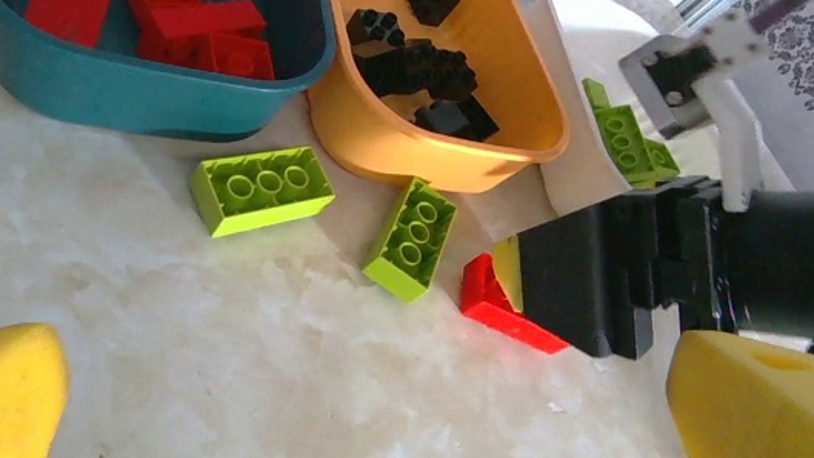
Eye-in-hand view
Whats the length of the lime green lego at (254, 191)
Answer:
7 cm
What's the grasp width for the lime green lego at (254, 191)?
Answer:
4 cm
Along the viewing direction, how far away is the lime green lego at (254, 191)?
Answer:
29 cm
